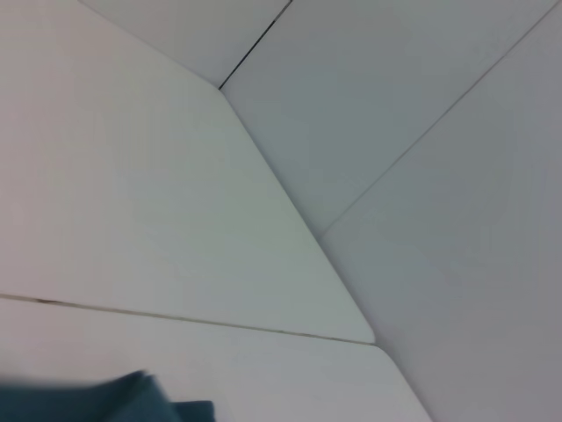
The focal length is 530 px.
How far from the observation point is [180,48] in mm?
951

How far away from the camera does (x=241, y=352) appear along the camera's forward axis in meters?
0.463

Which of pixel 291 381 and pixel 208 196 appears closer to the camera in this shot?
pixel 291 381

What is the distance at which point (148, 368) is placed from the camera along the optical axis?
36.9 cm

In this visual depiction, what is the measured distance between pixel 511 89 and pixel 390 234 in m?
0.244

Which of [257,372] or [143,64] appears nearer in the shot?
[257,372]

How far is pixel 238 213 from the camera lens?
0.680m

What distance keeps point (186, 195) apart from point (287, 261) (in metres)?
0.160

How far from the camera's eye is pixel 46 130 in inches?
19.59

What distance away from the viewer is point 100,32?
0.795 meters

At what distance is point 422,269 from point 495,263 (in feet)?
0.303

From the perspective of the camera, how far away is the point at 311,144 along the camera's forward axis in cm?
88.5

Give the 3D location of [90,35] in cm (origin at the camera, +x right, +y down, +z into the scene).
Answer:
(-25.9, -25.1, 75.6)

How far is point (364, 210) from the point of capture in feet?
2.595

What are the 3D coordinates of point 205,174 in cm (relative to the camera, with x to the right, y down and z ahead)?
(-9.1, -5.2, 69.2)

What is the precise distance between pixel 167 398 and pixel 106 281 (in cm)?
10.0

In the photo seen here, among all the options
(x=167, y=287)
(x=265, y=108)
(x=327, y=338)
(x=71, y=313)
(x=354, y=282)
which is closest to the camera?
(x=71, y=313)

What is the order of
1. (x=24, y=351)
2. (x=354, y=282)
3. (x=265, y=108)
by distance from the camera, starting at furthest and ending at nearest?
(x=265, y=108)
(x=354, y=282)
(x=24, y=351)

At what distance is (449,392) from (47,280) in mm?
495

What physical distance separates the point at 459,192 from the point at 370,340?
226 millimetres

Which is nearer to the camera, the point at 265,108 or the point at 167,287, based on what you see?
the point at 167,287

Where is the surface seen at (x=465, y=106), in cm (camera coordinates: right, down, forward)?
(25.8, -14.6, 73.2)

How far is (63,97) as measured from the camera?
22.45 inches
